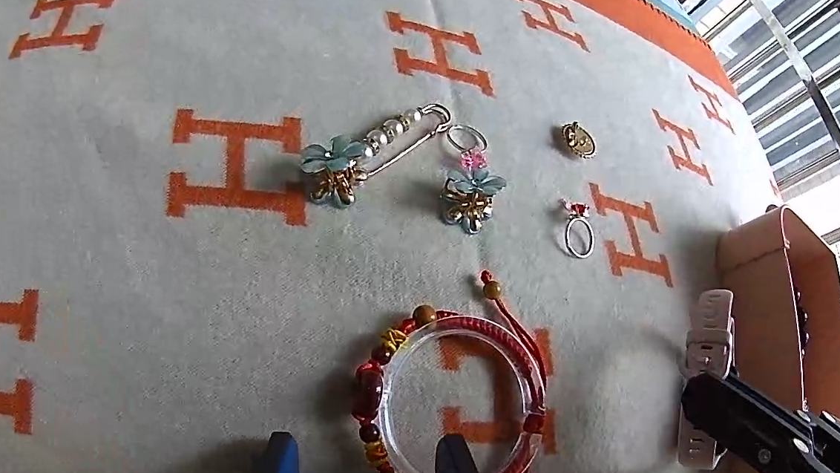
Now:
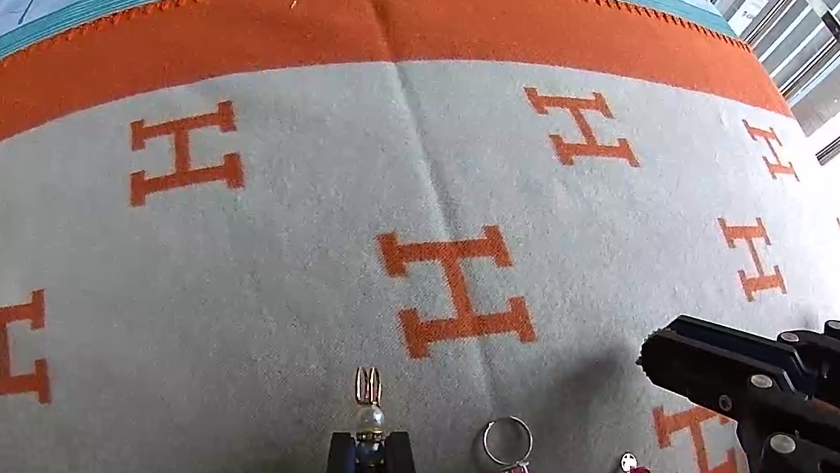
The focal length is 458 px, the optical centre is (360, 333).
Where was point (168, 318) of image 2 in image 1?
[220, 12]
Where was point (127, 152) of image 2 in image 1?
out of view
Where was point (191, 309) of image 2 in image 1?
[240, 11]
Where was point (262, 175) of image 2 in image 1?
out of view
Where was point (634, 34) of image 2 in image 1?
out of view
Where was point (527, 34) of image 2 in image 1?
out of view
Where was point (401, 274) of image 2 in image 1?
[400, 31]
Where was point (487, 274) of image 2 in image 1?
[462, 52]
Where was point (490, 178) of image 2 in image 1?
[473, 12]
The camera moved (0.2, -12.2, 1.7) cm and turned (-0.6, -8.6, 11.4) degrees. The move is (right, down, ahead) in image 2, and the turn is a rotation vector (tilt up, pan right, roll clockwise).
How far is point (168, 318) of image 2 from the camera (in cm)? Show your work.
Same point in image 1: (220, 12)
Lens distortion: too large to triangulate
Estimated depth ≈ 14.6 cm
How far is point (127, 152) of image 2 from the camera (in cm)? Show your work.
Same point in image 1: out of view, so can't triangulate
Estimated depth ≈ 16.0 cm
